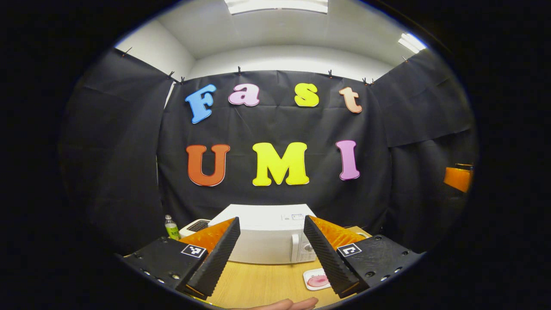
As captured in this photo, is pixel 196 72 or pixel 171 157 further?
pixel 196 72

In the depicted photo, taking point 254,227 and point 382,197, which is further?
point 382,197

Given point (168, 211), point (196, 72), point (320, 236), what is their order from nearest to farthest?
point (320, 236) → point (168, 211) → point (196, 72)

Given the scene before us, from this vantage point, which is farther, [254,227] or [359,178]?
[359,178]

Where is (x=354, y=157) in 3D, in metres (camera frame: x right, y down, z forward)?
(0.528, 0.002, 0.801)

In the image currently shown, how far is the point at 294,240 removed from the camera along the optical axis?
0.37 metres

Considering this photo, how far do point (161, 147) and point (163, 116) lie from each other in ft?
0.88

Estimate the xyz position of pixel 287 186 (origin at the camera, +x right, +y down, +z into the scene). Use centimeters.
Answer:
(7.9, 19.5, 79.2)

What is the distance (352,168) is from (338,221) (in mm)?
411

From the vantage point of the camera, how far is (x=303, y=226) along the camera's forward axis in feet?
1.28

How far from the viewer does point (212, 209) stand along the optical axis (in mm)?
729

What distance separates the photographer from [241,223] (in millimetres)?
412

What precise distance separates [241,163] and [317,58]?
143.3cm

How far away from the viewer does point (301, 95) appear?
89.3 cm

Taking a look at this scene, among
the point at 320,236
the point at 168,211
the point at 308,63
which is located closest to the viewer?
the point at 320,236

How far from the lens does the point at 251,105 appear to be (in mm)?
864

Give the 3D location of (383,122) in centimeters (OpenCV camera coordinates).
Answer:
(89.9, -32.3, 83.4)

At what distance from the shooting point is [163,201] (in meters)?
0.67

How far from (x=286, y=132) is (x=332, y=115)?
369mm

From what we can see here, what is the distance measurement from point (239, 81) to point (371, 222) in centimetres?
159.5

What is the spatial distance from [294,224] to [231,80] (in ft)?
3.65

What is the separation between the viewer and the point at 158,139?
0.69 meters

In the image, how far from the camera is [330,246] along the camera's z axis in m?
0.07
